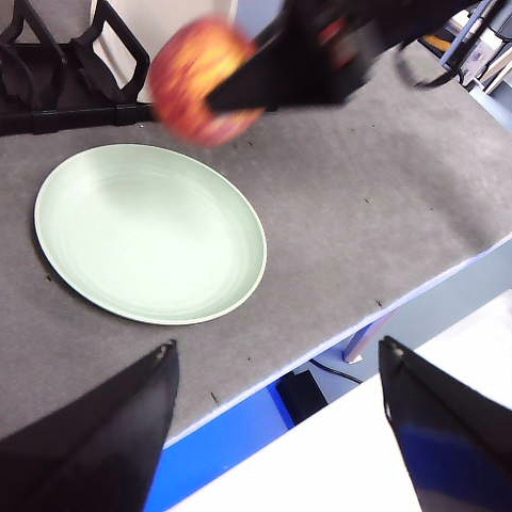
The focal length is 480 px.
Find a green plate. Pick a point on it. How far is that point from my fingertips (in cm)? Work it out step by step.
Where the fingertips would meet: pixel (279, 354), depth ≈ 13.3 cm
Green plate: pixel (145, 229), depth ≈ 44.0 cm
Ahead = object depth - fingertip depth = 44.0 - 13.3 = 30.7 cm
Right of the fingertips ≈ -12.2 cm
Down from the fingertips ≈ -5.1 cm
Distance = sqrt(ahead^2 + right^2 + down^2) = sqrt(30.7^2 + (-12.2)^2 + (-5.1)^2) = 33.4 cm
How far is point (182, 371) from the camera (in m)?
0.380
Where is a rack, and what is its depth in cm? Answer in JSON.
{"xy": [0, 85], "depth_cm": 45.4}
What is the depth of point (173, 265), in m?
0.428
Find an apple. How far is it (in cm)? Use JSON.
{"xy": [209, 48], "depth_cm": 26.1}
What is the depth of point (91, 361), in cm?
35.4
